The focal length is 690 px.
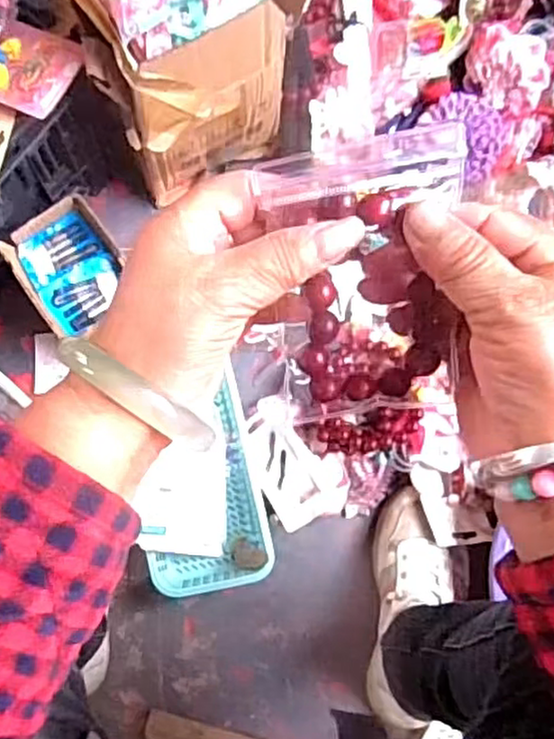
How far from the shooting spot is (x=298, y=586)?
74.4 cm

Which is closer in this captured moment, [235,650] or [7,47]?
[7,47]

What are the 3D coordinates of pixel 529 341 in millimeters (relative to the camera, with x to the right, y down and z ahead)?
(85, -8, 257)

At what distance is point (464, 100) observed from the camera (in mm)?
847

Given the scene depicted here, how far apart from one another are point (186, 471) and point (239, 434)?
0.254 feet

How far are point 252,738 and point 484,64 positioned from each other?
0.770 metres

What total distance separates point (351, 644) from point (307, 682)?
0.063 m

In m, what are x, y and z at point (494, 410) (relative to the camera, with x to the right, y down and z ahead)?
(0.079, 0.017, 0.274)

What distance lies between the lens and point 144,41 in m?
0.599

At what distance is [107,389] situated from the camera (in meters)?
0.255

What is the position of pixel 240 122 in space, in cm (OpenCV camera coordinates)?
(-4.2, -24.6, 72.9)

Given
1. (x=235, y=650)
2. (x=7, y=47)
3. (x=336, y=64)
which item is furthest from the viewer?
(x=336, y=64)

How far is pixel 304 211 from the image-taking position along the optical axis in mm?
285

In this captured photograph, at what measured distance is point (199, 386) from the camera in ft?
0.890

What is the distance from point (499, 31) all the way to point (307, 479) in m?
0.526

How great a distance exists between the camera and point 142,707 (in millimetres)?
699

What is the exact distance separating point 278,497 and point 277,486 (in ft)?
0.041

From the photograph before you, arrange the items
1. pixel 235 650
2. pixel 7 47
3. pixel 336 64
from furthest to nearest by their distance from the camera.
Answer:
1. pixel 336 64
2. pixel 235 650
3. pixel 7 47

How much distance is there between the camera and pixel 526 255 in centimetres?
28.4

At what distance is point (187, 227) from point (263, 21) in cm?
40.6

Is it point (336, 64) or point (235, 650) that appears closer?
point (235, 650)

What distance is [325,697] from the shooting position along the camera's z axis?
72.6 centimetres
